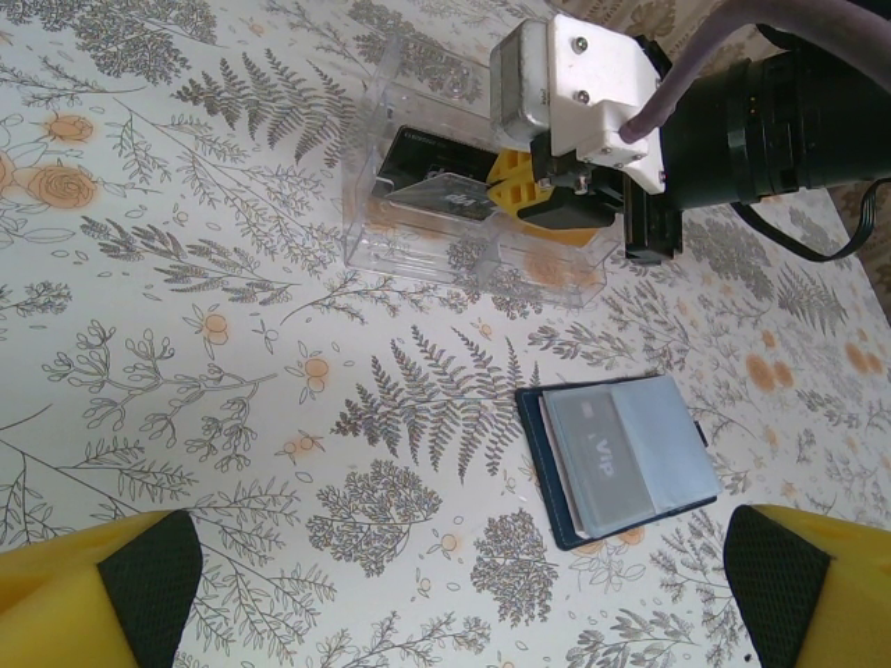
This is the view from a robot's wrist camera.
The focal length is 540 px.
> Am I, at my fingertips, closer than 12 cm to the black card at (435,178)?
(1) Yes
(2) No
(2)
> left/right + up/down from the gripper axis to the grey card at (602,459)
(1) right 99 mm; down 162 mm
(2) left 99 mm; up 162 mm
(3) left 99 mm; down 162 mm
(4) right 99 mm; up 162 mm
(1)
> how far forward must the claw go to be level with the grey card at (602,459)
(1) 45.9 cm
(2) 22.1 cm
(2)
